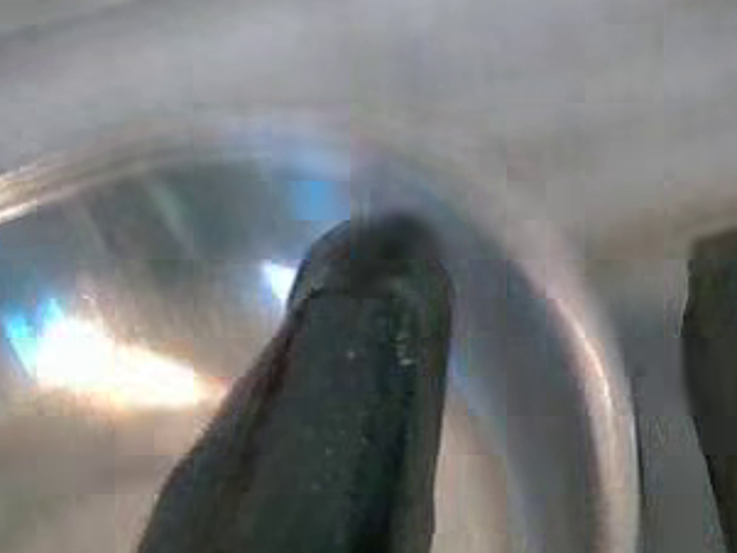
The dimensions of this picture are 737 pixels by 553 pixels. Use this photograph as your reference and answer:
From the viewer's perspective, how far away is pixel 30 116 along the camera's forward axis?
246 mm

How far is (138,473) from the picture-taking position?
0.170 metres

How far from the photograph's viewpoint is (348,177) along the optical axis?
0.163 m

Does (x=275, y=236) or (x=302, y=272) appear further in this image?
(x=275, y=236)

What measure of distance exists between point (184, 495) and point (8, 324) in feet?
0.417

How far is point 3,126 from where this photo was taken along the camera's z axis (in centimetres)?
24.7

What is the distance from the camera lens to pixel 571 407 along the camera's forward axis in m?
0.125

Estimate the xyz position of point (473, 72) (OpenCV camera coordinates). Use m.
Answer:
(0.022, -0.042, 0.203)

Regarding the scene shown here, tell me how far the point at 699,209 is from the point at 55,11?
194mm

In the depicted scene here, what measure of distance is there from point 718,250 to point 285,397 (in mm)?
48

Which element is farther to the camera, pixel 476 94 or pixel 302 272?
pixel 476 94

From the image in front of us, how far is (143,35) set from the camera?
25.6 centimetres

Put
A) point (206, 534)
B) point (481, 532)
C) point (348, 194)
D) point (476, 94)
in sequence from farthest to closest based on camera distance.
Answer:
1. point (476, 94)
2. point (348, 194)
3. point (481, 532)
4. point (206, 534)

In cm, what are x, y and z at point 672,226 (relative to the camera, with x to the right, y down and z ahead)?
(5.0, -0.8, 15.8)

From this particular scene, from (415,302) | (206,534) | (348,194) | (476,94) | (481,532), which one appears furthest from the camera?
(476,94)

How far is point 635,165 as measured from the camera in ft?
0.557

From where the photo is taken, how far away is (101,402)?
0.588 feet

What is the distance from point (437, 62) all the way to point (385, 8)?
0.093ft

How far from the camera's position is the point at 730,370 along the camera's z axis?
77mm

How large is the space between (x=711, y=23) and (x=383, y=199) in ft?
0.274

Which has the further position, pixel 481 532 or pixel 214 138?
pixel 214 138

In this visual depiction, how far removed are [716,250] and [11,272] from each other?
132 mm

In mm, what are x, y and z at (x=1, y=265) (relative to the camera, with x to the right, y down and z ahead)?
(-64, -2, 186)
